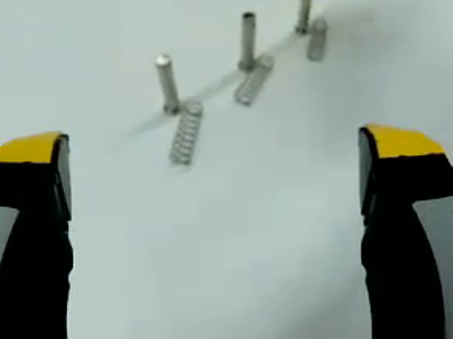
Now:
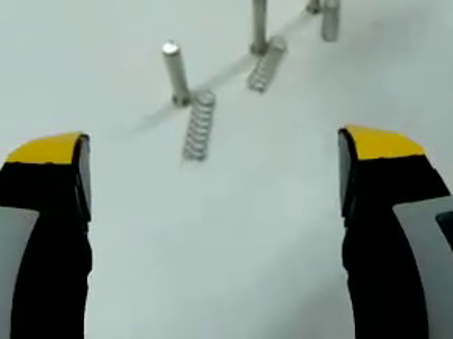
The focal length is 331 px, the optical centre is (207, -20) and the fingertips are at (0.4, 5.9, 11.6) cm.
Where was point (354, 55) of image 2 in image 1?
[339, 73]
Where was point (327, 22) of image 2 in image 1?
[314, 43]
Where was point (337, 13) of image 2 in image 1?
[324, 34]
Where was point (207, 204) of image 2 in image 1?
[191, 205]
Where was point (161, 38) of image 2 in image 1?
[155, 50]
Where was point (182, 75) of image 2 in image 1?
[173, 86]
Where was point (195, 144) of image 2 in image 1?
[182, 149]
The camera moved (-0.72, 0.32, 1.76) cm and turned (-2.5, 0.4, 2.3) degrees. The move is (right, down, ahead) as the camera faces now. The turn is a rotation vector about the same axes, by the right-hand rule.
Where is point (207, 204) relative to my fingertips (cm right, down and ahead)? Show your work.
Same point in image 1: (191, 205)
Lens distortion: too large to triangulate
Depth by eye ≈ 17.0 cm
Right of the camera ≈ 0.0 cm
Down from the camera ≈ 13.9 cm
Offset = (right, down, depth) - fingertips = (0.0, 13.9, 17.0) - (0.4, 5.9, 11.6) = (-0.4, 8.0, 5.4) cm
Is that point where the fingertips would close? no
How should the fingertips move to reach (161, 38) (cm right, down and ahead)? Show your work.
Same point in image 1: (155, 50)
Lens distortion: small
Corrected for the turn = (155, 50) rotated by (2.5, -0.4, -2.3) degrees = (156, 37)
Disparity in x = 156 - 161 = -5 px, too small to triangulate
Depth by eye ≈ 30.6 cm
Right of the camera ≈ -4.4 cm
Down from the camera ≈ 5.5 cm
Offset = (right, down, depth) - fingertips = (-4.4, 5.5, 30.6) - (0.4, 5.9, 11.6) = (-4.8, -0.4, 19.0) cm
Is that point where the fingertips would close? no
